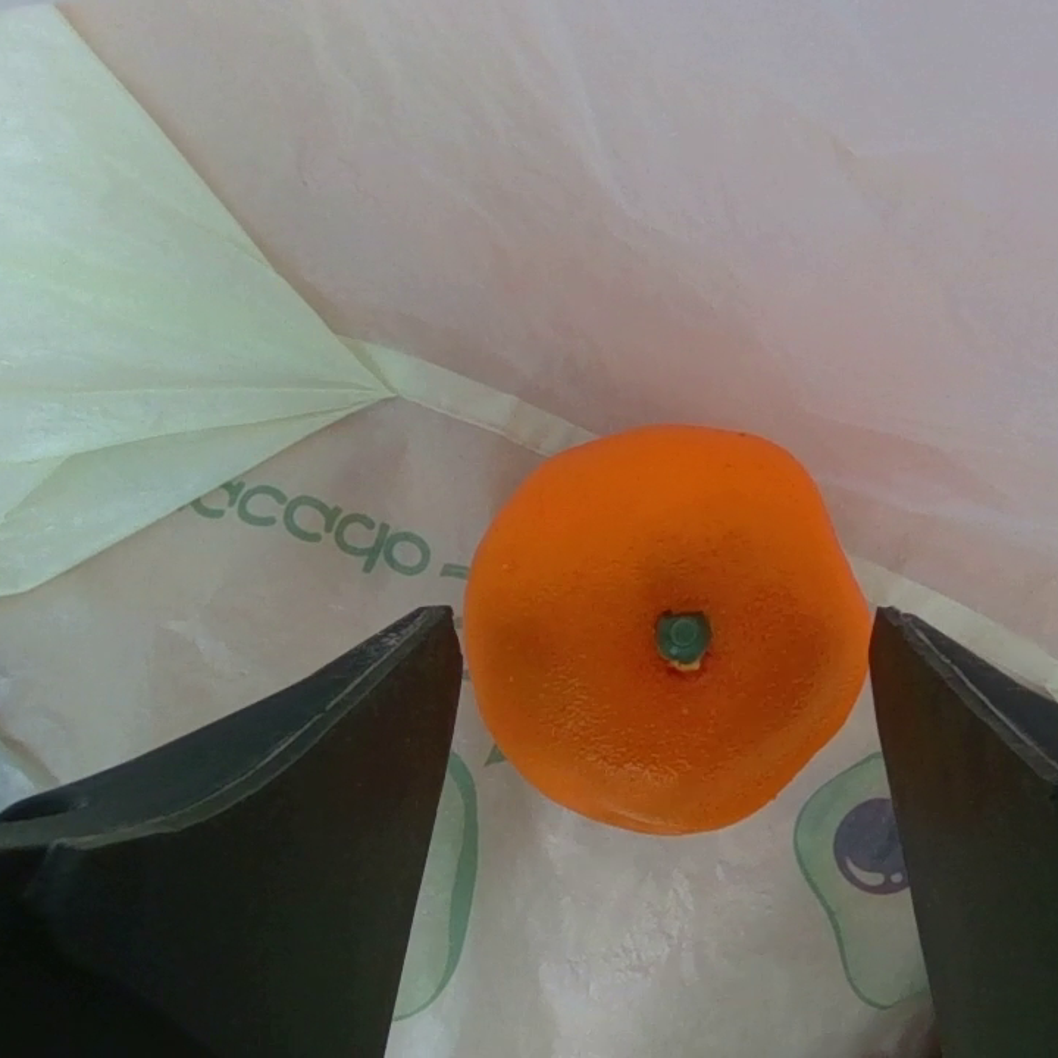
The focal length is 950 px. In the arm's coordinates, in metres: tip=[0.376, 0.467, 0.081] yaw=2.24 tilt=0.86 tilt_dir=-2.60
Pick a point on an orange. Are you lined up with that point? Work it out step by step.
Orange: pixel (663, 600)
Where the gripper would land if lowered vertically: (662, 633)
Offset right in the picture ≈ 0.000 m
Offset up in the picture ≈ 0.005 m
Picture right, in the arm's axes = (cos(yaw), sin(yaw)) = (cos(2.24), sin(2.24)) = (-0.620, 0.784)
Picture up, in the arm's axes = (-sin(yaw), cos(yaw)) = (-0.784, -0.620)
Move = offset right × picture right + offset up × picture up = 0.000 × (-0.620, 0.784) + 0.005 × (-0.784, -0.620) = (-0.004, -0.003) m
Goal = tip + move = (0.376, 0.467) + (-0.004, -0.003) = (0.372, 0.464) m
Length of the move = √((-0.004)² + (-0.003)²) = 0.005 m
Lined up (within 0.02 m)? 0.005 < 0.02, so yes
